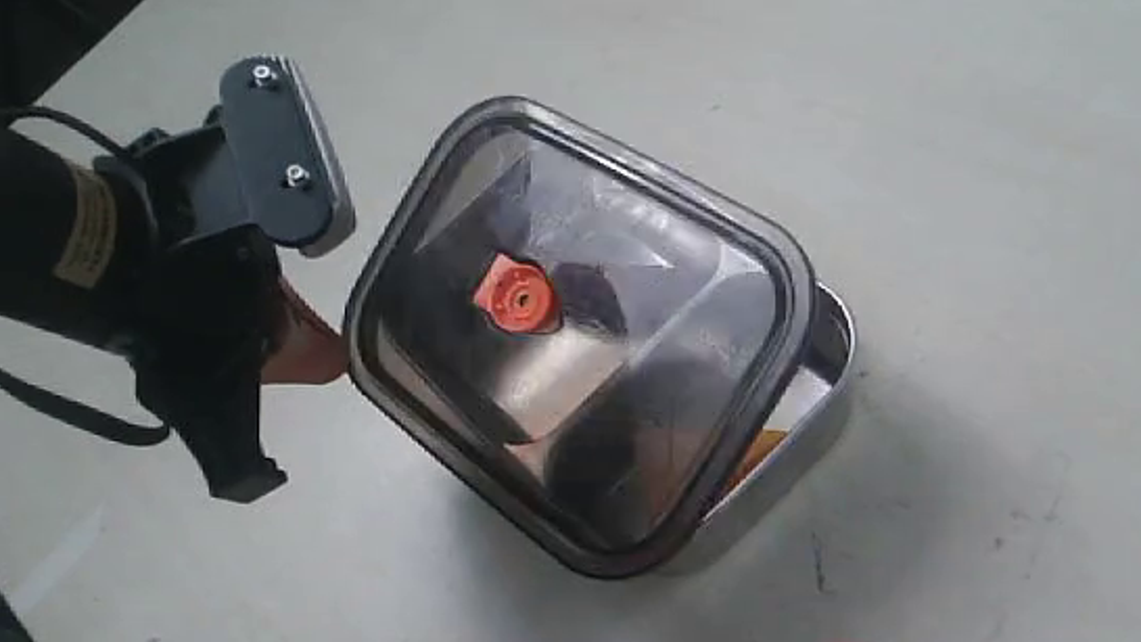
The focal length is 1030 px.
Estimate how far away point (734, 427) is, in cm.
41.2
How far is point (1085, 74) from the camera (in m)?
0.52
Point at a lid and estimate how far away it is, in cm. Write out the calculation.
Pixel: (581, 327)
Endpoints: (482, 493), (663, 165)
Apparent size = sqrt((663 - 482)**2 + (493 - 165)**2) = 375 px
Real size ~ 16.7 cm
Distance = focal length * real size / apparent size = 1030 * 16.7 / 375 = 45.9 cm
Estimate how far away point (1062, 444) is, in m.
0.44
